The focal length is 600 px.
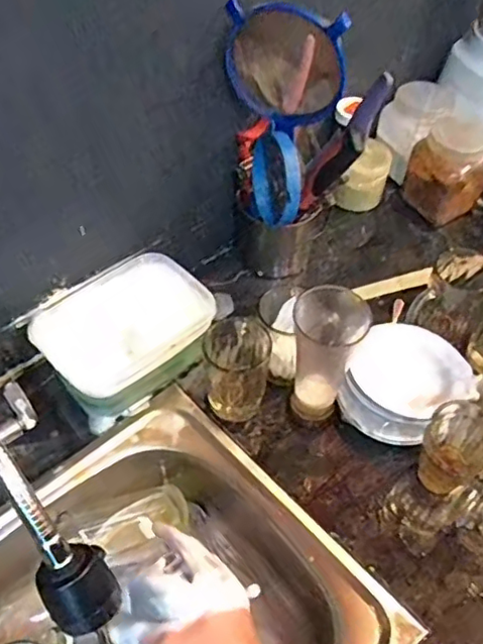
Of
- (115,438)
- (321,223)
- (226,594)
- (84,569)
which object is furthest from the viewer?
(321,223)

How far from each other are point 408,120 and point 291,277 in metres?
0.307

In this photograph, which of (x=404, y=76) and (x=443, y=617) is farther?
(x=404, y=76)

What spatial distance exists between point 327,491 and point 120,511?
0.832ft

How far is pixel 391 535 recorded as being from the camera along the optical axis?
2.092ft

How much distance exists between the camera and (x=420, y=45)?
96.1 centimetres

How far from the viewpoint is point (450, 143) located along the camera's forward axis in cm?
91.1

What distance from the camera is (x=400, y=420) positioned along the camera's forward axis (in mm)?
680

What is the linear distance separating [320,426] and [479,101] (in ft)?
1.946

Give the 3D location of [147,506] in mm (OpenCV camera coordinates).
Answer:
(-116, 231, 731)

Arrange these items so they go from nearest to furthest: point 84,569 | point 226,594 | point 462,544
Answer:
point 84,569 < point 226,594 < point 462,544

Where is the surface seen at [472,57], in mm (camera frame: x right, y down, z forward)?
(351, -394, 954)

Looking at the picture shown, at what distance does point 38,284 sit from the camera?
709 millimetres

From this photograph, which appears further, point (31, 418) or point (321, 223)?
point (321, 223)

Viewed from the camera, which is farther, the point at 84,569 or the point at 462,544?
the point at 462,544

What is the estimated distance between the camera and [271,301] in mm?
909

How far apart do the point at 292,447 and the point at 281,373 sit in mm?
96

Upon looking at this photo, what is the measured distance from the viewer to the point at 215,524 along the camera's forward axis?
741 millimetres

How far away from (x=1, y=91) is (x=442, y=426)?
55.6 centimetres

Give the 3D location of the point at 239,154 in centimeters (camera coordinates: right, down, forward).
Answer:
(-0.2, -20.9, 80.3)

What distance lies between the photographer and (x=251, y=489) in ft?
2.179

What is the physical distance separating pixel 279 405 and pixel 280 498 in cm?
14.2

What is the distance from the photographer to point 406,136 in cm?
97.3
